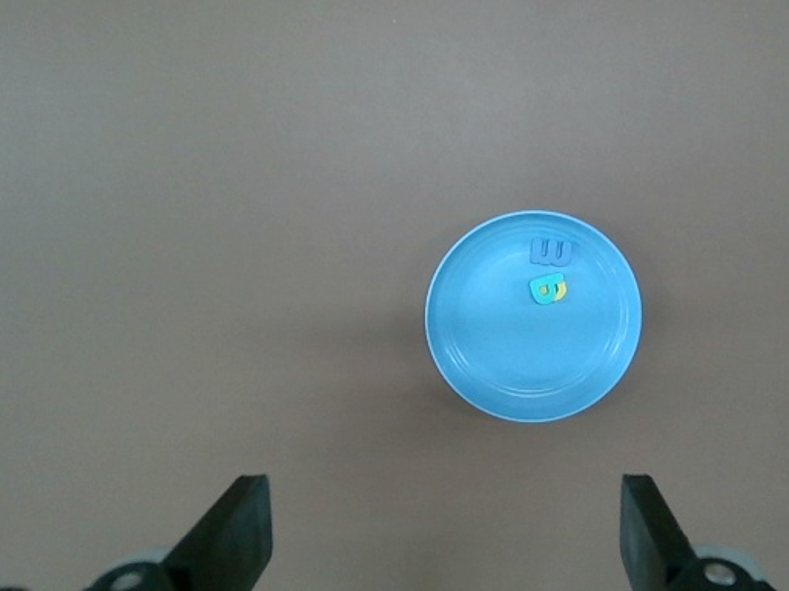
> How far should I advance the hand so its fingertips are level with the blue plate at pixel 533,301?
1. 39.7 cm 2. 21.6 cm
1
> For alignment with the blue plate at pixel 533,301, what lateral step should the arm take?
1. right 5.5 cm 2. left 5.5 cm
1
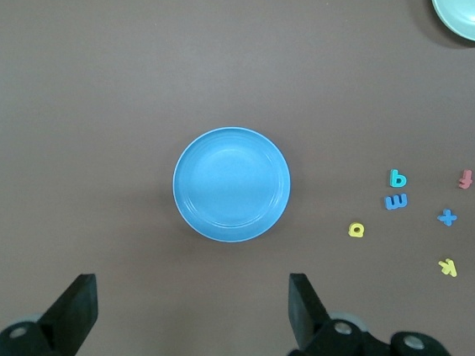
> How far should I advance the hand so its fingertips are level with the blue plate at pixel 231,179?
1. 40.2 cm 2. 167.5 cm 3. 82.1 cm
1
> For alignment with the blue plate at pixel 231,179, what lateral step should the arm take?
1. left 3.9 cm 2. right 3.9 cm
2
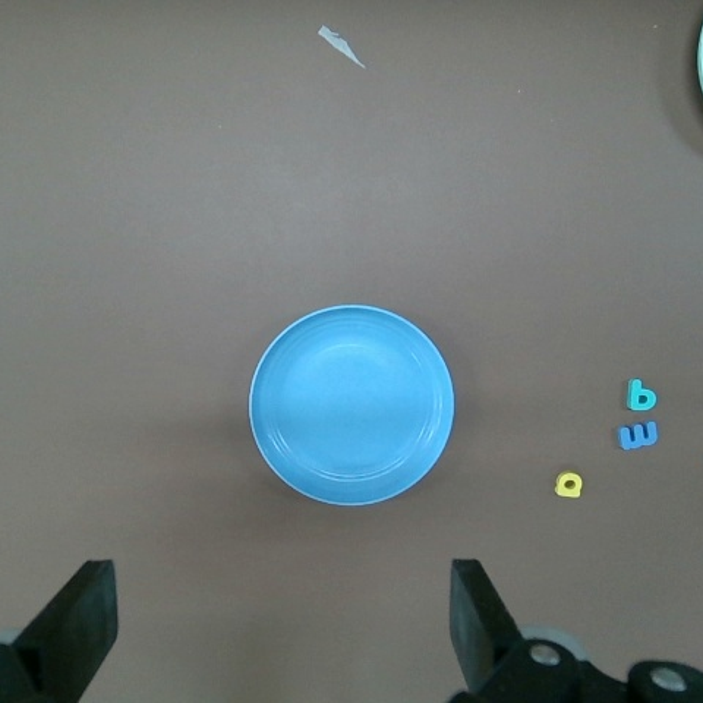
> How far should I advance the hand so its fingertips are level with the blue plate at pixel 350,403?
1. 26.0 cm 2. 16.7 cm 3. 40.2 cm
3
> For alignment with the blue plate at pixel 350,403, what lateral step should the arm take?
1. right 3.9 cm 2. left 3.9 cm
1
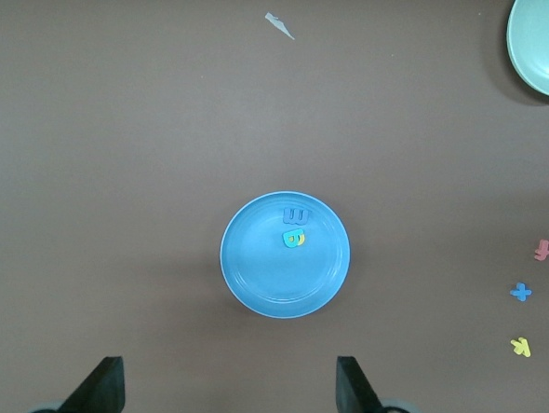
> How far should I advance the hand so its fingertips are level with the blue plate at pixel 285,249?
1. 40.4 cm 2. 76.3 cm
1
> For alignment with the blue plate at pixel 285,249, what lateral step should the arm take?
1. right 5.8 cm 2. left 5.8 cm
1
